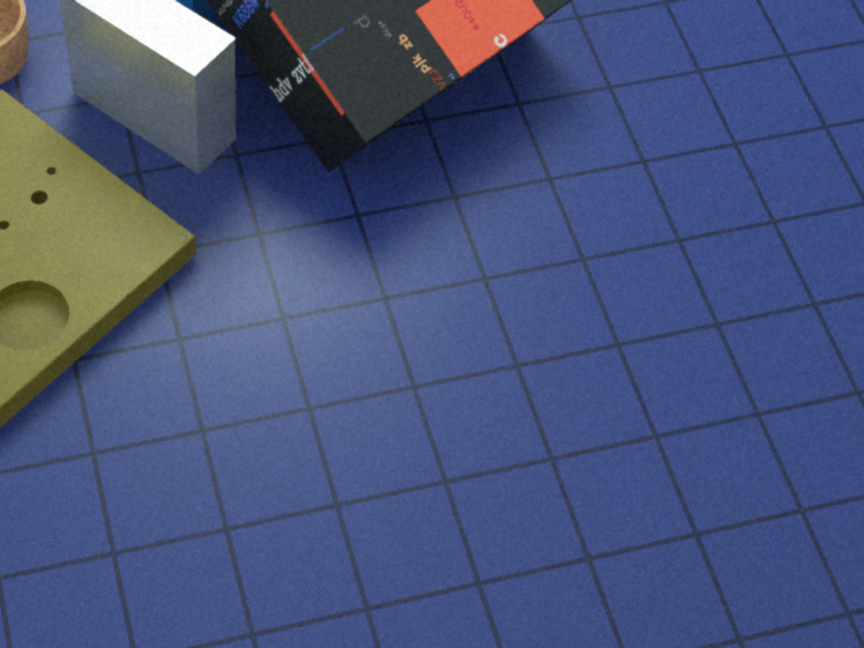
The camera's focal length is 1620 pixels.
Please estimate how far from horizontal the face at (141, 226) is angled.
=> roughly 0°
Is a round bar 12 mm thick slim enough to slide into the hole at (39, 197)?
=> nope
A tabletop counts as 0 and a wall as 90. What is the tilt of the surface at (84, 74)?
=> roughly 90°
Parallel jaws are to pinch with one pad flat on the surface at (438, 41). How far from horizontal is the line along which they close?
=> roughly 63°
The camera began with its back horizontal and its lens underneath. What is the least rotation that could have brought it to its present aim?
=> roughly 33°
